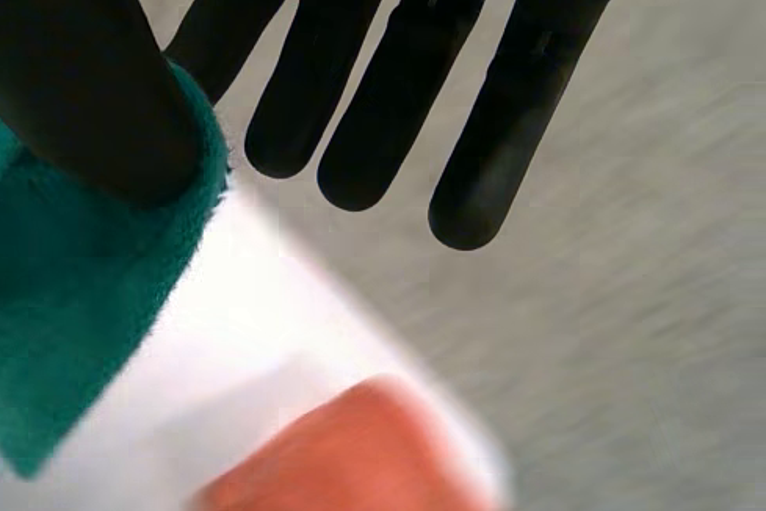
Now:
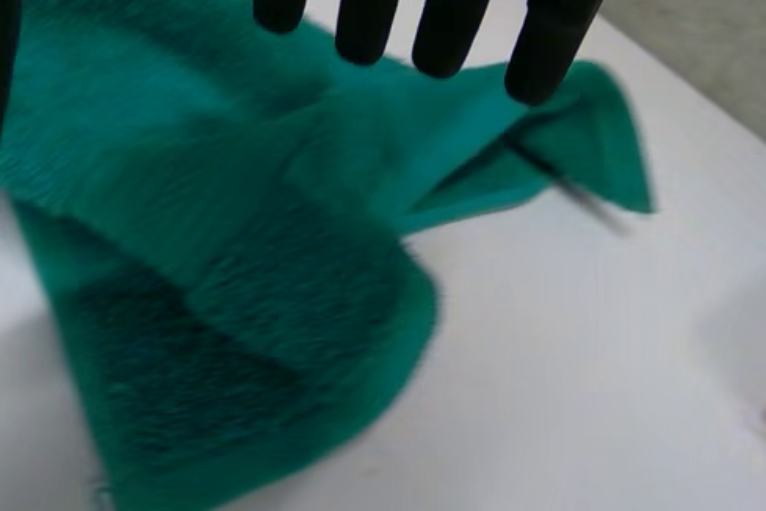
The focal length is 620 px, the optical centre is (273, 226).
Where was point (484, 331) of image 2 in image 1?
out of view
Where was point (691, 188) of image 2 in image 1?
[241, 293]
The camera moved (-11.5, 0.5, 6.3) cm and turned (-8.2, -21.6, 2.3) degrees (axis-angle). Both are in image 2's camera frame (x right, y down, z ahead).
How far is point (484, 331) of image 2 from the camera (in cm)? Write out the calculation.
Match in image 1: out of view, so can't triangulate
Estimated depth ≈ 23.9 cm
